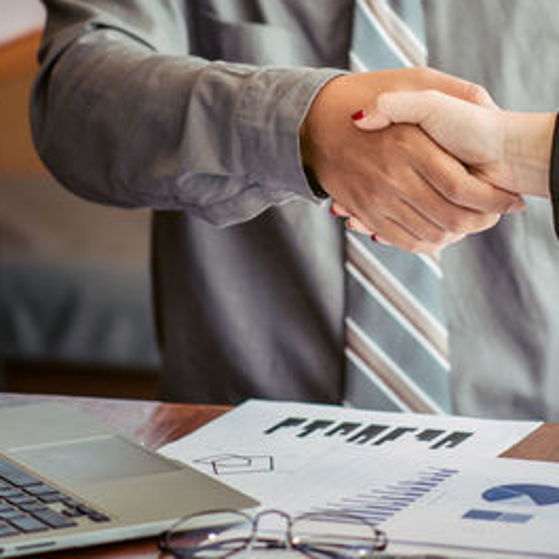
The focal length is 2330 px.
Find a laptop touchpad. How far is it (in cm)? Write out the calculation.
Position in the image: (91, 460)
Opposite edges: (9, 454), (178, 467)
Span in the image = √((178 − 9)² + (467 − 454)²) = 169 px
Real span ≈ 11.8 cm
Distance from the camera = focal length × real span / span in the image = 2330 × 11.8 / 169 = 162.7 cm
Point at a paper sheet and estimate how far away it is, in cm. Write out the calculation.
Position in the image: (321, 433)
Opposite edges: (161, 450), (536, 425)
Span in the image = √((536 − 161)² + (450 − 425)²) = 376 px
Real span ≈ 27.6 cm
Distance from the camera = focal length × real span / span in the image = 2330 × 27.6 / 376 = 171.0 cm
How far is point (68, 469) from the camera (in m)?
1.608
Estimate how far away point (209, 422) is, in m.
1.760
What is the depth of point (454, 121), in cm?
184.4
